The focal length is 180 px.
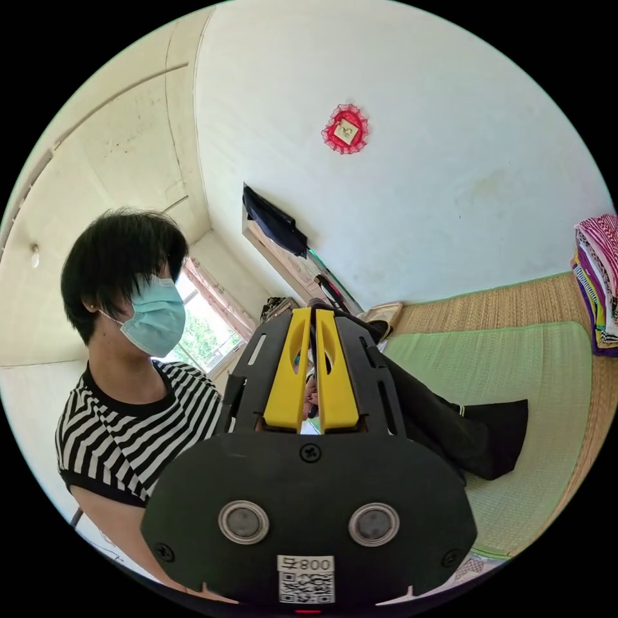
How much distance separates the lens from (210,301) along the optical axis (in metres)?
3.03

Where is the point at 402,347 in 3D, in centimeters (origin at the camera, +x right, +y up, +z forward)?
(42.7, -15.2, 77.1)

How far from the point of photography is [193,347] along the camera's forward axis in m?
3.04

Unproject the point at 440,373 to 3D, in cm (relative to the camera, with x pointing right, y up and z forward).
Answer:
(44.4, -20.2, 50.5)

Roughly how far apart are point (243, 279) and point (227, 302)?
512 mm

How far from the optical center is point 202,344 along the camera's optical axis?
309.0cm

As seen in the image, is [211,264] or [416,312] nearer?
[416,312]

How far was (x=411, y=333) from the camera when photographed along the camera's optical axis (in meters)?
0.79

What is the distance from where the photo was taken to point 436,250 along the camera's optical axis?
0.64 m

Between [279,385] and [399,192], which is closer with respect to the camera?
[279,385]

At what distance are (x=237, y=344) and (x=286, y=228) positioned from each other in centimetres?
254.5

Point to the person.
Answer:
(129, 412)

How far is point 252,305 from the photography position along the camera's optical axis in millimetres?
3160

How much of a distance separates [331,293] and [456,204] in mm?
1058

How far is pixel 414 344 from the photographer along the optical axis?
71.9 cm

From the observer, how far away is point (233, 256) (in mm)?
3153

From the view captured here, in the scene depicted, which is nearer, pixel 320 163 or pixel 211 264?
pixel 320 163

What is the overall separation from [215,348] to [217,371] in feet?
1.42
